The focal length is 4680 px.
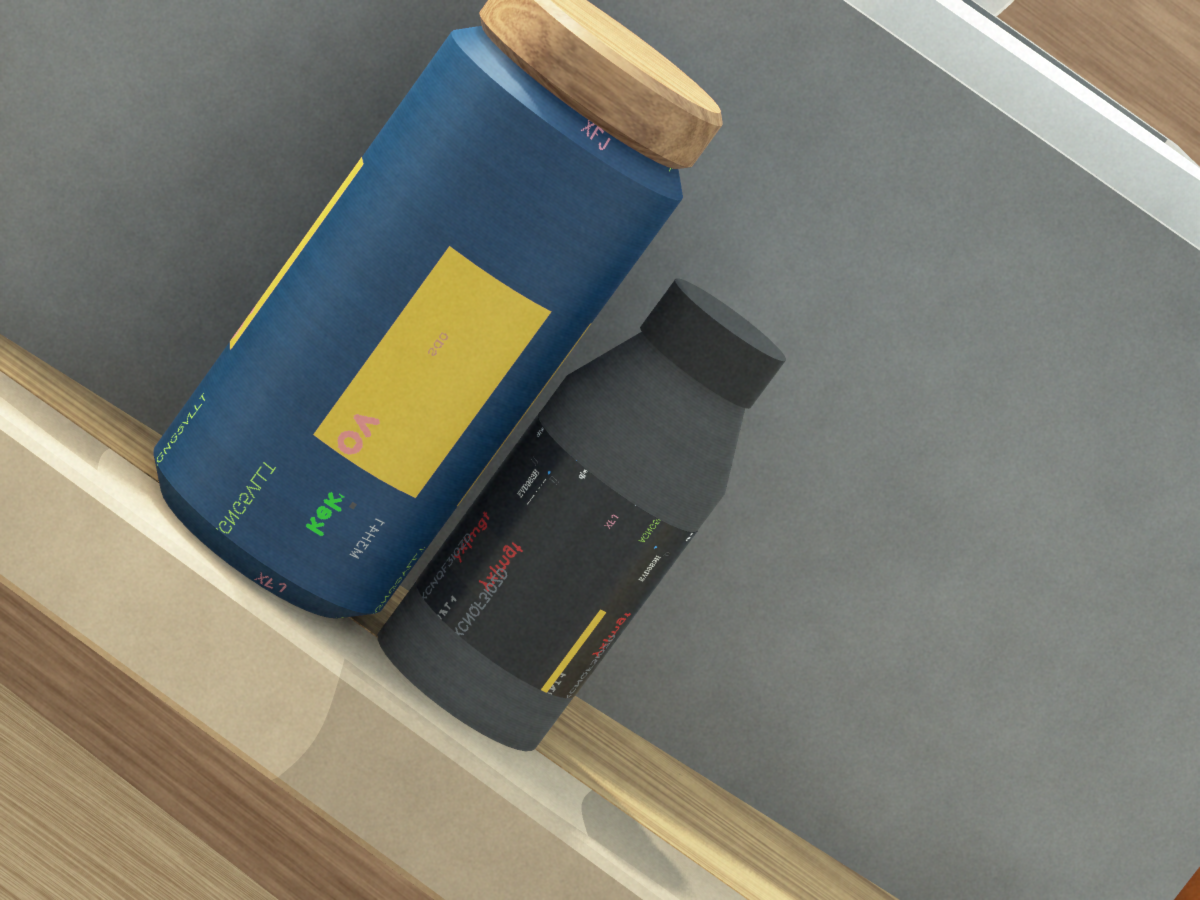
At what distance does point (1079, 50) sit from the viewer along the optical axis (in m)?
3.677

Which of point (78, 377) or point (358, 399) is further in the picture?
point (78, 377)

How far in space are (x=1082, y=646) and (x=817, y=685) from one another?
2.55 inches

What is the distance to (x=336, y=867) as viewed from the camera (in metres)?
3.844

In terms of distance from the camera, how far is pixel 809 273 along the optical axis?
1078 mm

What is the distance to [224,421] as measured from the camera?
3.295ft

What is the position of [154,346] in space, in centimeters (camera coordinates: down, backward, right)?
(-2.3, -106.0, -10.1)

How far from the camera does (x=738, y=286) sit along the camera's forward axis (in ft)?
3.532

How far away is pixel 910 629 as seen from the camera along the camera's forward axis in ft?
3.644

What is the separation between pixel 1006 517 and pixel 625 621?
12.3 cm

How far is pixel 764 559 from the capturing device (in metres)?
1.099

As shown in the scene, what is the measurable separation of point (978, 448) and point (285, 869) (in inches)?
110.09

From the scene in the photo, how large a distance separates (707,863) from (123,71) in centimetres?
21.9

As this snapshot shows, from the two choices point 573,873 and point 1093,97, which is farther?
point 1093,97

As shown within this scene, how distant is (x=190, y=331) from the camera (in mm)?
1060

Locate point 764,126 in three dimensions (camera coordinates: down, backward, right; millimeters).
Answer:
(-74, -1065, 37)
